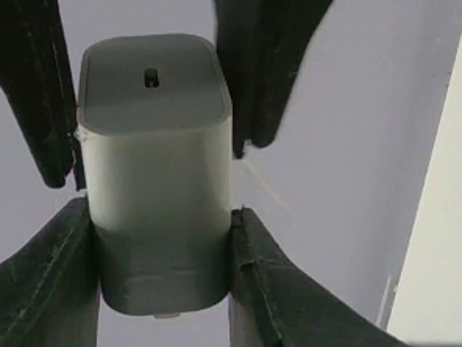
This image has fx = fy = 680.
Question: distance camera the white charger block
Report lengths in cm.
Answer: 12

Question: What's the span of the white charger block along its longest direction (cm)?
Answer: 5

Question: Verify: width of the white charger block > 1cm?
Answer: Yep

